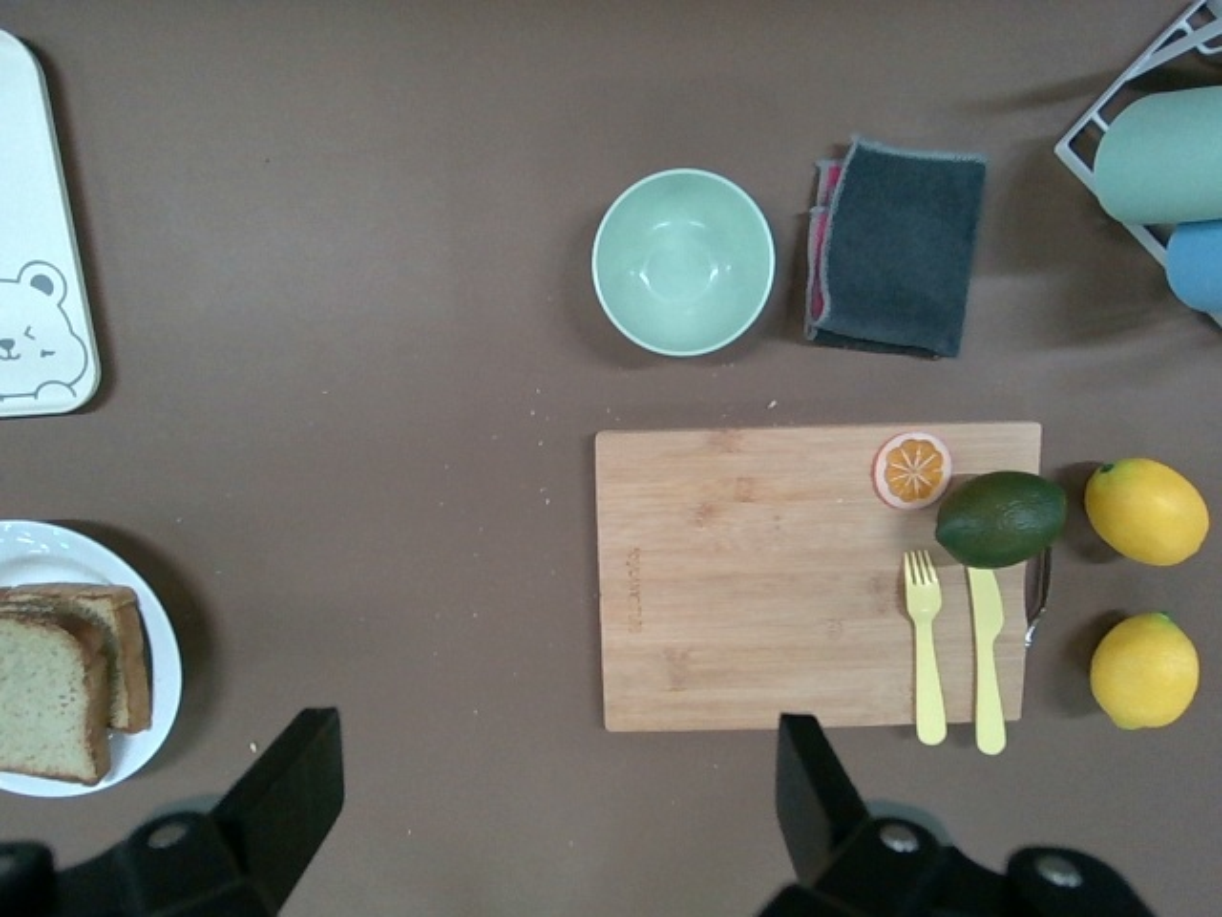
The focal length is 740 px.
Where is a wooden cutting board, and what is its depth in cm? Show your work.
Location: (753, 545)
Opposite edges: (817, 426), (825, 724)
Size in the image = √((825 − 817)² + (724 − 426)²) = 298 px
Real size ≈ 23.6 cm
Depth = focal length × real size ÷ size in the image = 740 × 23.6 ÷ 298 = 58.6 cm
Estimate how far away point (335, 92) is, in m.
0.52
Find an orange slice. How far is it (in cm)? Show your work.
Location: (913, 459)
Opposite edges: (873, 470), (951, 470)
Size in the image = 951 − 873 = 78 px
Real size ≈ 5.7 cm
Depth = focal length × real size ÷ size in the image = 740 × 5.7 ÷ 78 = 54.1 cm
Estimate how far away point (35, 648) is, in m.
0.53
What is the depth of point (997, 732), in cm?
57.2
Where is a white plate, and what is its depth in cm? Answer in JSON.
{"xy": [41, 553], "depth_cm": 55.9}
